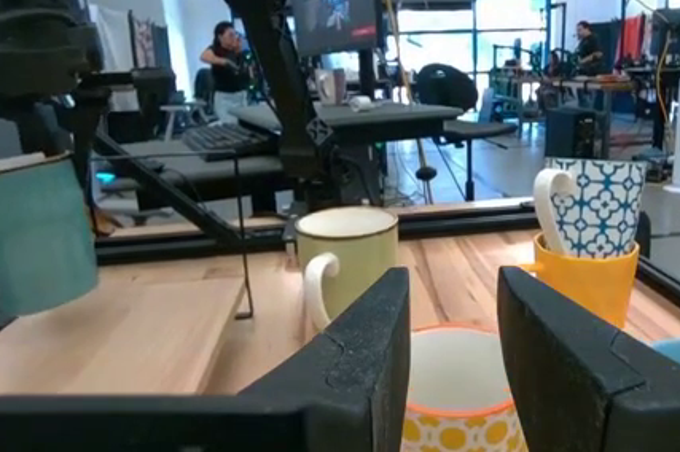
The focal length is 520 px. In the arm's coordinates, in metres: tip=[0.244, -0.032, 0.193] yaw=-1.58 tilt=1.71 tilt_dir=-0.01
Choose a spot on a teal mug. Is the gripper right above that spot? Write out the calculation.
Teal mug: at (8, 241)
Going straight down, the gripper lands: below the picture
Error right in the picture: about -0.328 m
Error up in the picture: about 0.279 m
Picture right, in the arm's axes = (cos(yaw), sin(yaw)) = (cos(-1.58), sin(-1.58)) = (-0.009, -1.000)
Picture up, in the arm's axes = (-sin(yaw), cos(yaw)) = (1.000, -0.009)
Move = error right * picture right + error up * picture up = -0.328 * (-0.009, -1.000) + 0.279 * (1.000, -0.009) = (0.282, 0.325) m
Goal = tip + move = (0.244, -0.032) + (0.282, 0.325) = (0.526, 0.293) m
Distance to move = sqrt(0.282^2 + 0.325^2) = 0.430 m
Lined up (within 0.02 m)? 0.430 >= 0.02, so no
